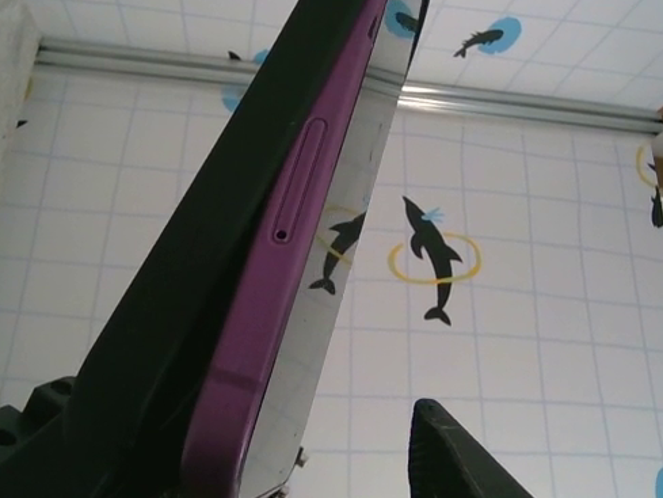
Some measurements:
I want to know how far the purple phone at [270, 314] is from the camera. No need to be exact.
~7 cm
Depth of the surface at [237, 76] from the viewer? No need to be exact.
~76 cm
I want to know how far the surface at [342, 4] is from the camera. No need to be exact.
~9 cm
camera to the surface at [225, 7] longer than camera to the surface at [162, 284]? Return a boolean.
True
